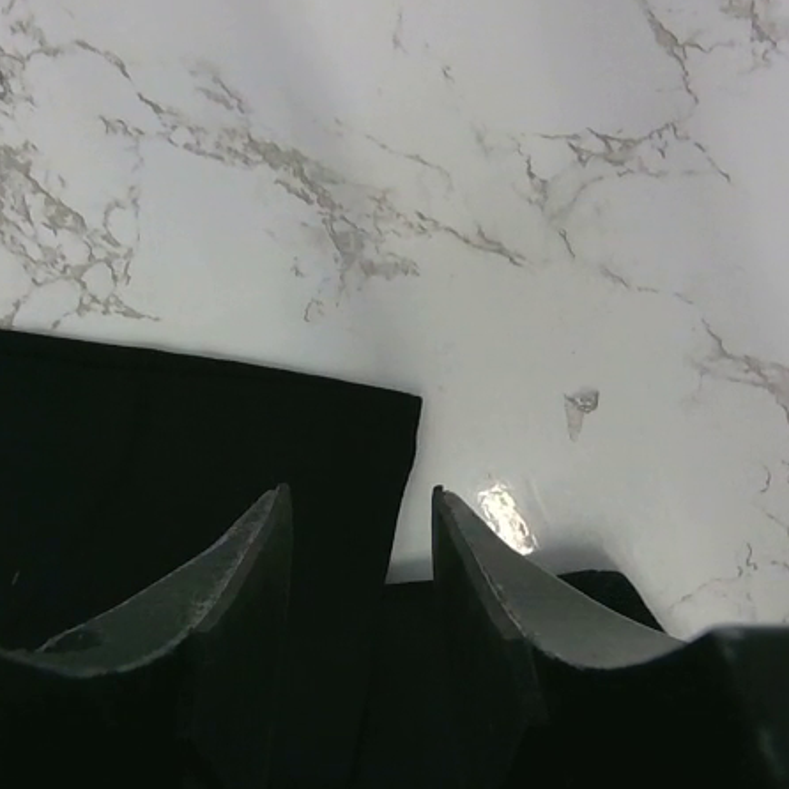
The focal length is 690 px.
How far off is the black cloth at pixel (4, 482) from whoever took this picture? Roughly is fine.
8 in
